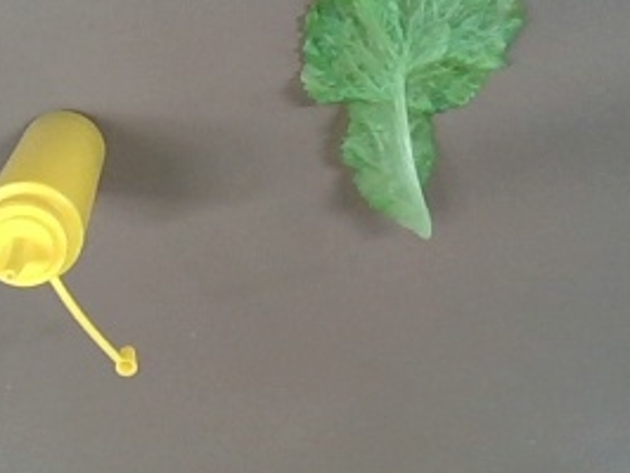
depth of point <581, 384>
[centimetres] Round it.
63 cm
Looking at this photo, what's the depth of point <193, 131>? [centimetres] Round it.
52 cm
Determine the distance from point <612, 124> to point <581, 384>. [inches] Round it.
7 in
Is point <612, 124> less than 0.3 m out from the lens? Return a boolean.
false
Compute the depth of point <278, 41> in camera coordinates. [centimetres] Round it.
51 cm
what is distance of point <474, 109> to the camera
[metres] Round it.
0.54 m
